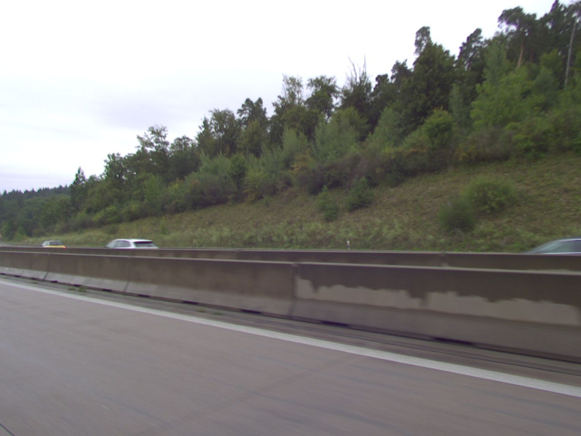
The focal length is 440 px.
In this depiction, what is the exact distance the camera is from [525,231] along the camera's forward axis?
26.8 m

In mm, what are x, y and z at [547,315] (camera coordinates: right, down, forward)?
(3195, 1179, 5472)

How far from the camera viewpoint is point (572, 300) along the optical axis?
5.30 metres

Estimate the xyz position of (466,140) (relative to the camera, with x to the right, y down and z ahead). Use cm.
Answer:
(1481, -633, 3743)

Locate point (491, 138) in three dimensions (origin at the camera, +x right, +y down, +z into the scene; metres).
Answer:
(16.24, -6.27, 35.95)

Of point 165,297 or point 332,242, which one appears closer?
point 165,297

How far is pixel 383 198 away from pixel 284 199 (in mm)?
12826

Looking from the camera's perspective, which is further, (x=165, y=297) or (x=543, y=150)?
(x=543, y=150)

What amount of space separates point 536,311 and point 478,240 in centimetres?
2434

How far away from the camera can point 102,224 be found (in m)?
77.4

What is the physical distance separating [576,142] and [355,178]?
53.6 ft

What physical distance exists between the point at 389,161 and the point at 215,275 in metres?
32.6

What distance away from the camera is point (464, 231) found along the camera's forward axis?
29556mm

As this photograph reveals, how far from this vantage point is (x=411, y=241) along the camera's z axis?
102 feet

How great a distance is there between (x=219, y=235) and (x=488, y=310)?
41679mm

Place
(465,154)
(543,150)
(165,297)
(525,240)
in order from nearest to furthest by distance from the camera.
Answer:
(165,297) < (525,240) < (543,150) < (465,154)

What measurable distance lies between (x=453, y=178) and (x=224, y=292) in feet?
102

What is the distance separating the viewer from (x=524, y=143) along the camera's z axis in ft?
109

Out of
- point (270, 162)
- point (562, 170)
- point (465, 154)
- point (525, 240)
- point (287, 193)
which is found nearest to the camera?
point (525, 240)

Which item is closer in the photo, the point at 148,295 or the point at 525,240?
the point at 148,295

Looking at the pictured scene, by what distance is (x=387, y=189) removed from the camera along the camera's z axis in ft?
131

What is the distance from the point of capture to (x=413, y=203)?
35.4 m

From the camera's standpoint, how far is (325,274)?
7696 mm
